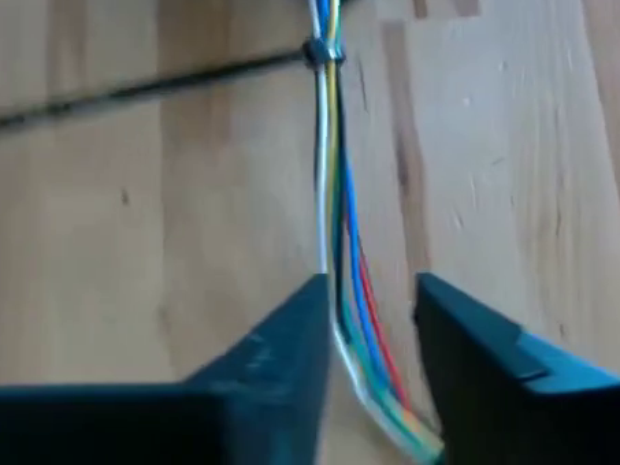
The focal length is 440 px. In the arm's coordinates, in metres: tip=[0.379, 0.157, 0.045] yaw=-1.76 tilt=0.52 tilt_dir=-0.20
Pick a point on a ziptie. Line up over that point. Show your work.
Ziptie: at (325, 52)
Spot straight below the gripper: (360, 292)
Gap right in the picture ~ -0.014 m
Gap up in the picture ~ 0.095 m
Picture right, in the arm's axes = (cos(yaw), sin(yaw)) = (cos(-1.76), sin(-1.76)) = (-0.188, -0.982)
Picture up, in the arm's axes = (-sin(yaw), cos(yaw)) = (0.982, -0.188)
Move = gap right * picture right + gap up * picture up = -0.014 * (-0.188, -0.982) + 0.095 * (0.982, -0.188) = (0.096, -0.004) m
Goal = tip + move = (0.379, 0.157) + (0.096, -0.004) = (0.475, 0.153) m
Distance to move = sqrt(0.096**2 + (-0.004)**2) = 0.096 m
Lined up to begin with (within 0.02 m)? 0.096 >= 0.02, so no
